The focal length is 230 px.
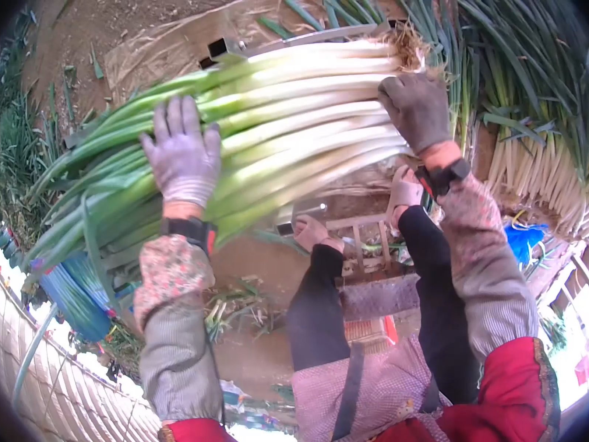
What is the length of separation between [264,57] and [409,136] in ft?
0.80

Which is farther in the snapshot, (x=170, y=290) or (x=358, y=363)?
(x=358, y=363)

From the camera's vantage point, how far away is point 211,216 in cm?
35.0

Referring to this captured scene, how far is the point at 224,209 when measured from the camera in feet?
1.15

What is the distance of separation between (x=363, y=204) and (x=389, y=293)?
0.33 m

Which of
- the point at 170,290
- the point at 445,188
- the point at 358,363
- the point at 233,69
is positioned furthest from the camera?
the point at 358,363

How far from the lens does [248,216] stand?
1.218ft

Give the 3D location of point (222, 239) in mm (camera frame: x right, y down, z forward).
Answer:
(-127, 33, 383)

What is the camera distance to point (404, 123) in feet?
0.85

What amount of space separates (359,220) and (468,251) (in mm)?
560

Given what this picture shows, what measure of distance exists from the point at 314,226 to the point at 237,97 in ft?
1.97

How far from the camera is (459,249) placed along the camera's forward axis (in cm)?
24.4

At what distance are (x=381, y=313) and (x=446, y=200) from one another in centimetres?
61.5

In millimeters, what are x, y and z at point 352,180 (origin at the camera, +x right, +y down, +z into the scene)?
(195, -136, 739)

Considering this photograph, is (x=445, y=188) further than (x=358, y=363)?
No

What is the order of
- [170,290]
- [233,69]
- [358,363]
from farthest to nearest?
[358,363] → [233,69] → [170,290]

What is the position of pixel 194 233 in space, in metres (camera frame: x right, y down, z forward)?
(-0.122, 0.017, 0.257)

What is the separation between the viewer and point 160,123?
261 mm

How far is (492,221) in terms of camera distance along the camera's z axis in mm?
203

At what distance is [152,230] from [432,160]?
17.53 inches

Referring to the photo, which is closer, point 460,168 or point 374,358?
point 460,168

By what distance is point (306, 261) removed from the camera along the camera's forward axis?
966 mm

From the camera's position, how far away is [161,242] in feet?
0.79
